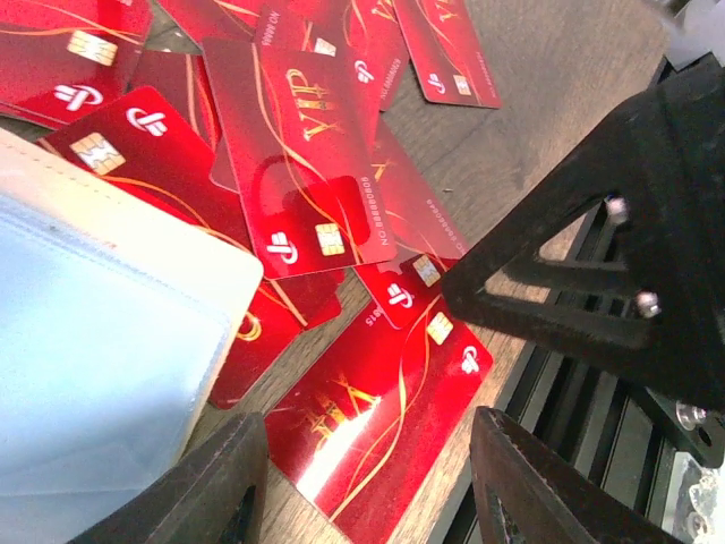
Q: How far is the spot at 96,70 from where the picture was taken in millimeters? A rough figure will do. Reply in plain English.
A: 127 mm from the camera.
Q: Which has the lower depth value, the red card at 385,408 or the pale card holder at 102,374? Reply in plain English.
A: The pale card holder is closest.
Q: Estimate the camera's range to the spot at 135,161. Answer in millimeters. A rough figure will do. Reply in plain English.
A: Looks like 125 mm.
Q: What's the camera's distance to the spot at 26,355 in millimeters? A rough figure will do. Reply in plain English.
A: I'd estimate 93 mm.
